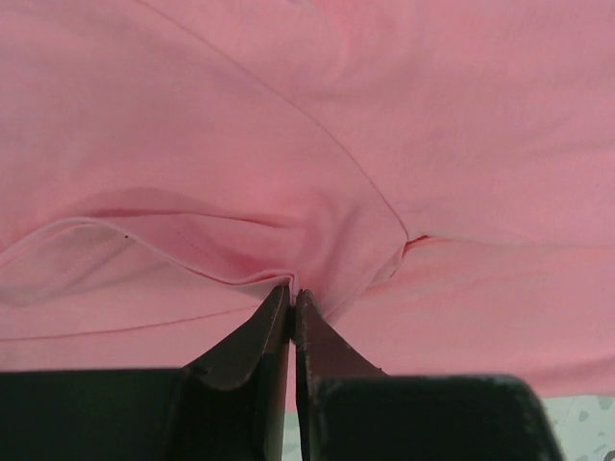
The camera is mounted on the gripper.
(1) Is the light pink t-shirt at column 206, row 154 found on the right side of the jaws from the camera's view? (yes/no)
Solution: no
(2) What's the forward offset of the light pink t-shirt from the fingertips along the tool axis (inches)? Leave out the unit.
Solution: 2.1
